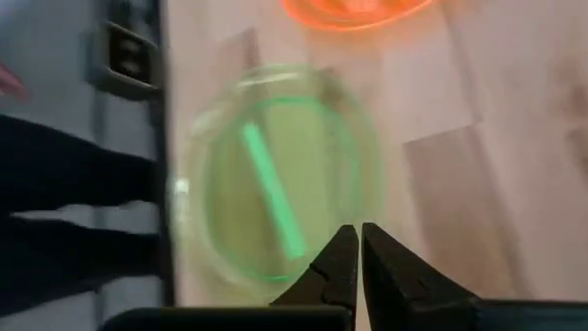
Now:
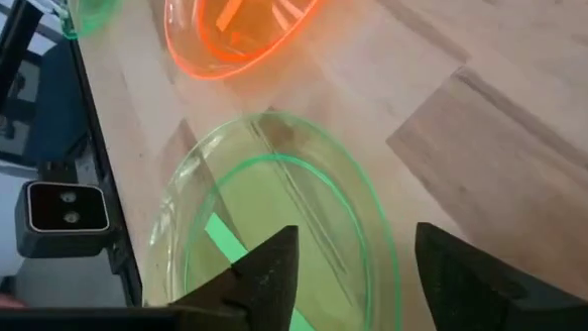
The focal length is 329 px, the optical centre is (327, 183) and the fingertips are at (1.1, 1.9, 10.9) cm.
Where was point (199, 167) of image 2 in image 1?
[258, 84]
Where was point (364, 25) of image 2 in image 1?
[431, 47]
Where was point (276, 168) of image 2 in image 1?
[317, 116]
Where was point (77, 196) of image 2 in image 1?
[139, 49]
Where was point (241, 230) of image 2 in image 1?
[273, 147]
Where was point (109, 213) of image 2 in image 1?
[155, 72]
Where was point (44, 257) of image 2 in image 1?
[105, 91]
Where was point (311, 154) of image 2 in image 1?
[348, 121]
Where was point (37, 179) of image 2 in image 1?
[109, 18]
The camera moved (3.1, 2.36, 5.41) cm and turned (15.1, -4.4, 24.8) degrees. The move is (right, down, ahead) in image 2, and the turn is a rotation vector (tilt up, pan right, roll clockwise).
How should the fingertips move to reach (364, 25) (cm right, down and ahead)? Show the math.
In image 1: (431, 47)
Lens distortion: small
Corrected for the turn = (431, 47) rotated by (-15.1, 4.4, -24.8) degrees = (403, 103)
Disparity in y = 103 − 25 = 78 px
Pixels from centre = 103 − 183 = -80 px
Depth = (focal length × move down − pixels from centre × move ahead) / disparity = (329 × 2.36 − (-80) × 5.41) / 78 = (776.44 − (-432.8)) / 78 = 1209.24 / 78 = 15.5 cm
Right of the camera = (x − centre x) × depth / focal length = (364 − 327) × 15.5 / 329 = 1.7 cm
Down from the camera = (y − centre y) × depth / focal length = (25 − 183) × 15.5 / 329 = -7.4 cm
From the fingertips = (right, down, depth) − fingertips = (1.7, -7.4, 15.5) − (1.1, 1.9, 10.9) = (0.6, -9.3, 4.6) cm
Would closing now pinch that exact spot? no
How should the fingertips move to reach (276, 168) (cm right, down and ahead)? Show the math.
In image 1: (317, 116)
Lens distortion: small
Corrected for the turn = (317, 116) rotated by (-15.1, 4.4, -24.8) degrees = (333, 206)
Disparity in x = 333 − 276 = 57 px
Pixels from centre = 333 − 327 = 6 px
Depth = (focal length × move right − pixels from centre × move ahead) / disparity = (329 × 3.1 − 6 × 5.41) / 57 = (1019.9 − 32.46) / 57 = 987.44 / 57 = 17.3 cm
Right of the camera = (x − centre x) × depth / focal length = (276 − 327) × 17.3 / 329 = -2.7 cm
Down from the camera = (y − centre y) × depth / focal length = (168 − 183) × 17.3 / 329 = -0.8 cm
From the fingertips = (right, down, depth) − fingertips = (-2.7, -0.8, 17.3) − (1.1, 1.9, 10.9) = (-3.8, -2.7, 6.4) cm
Would closing now pinch that exact spot? no
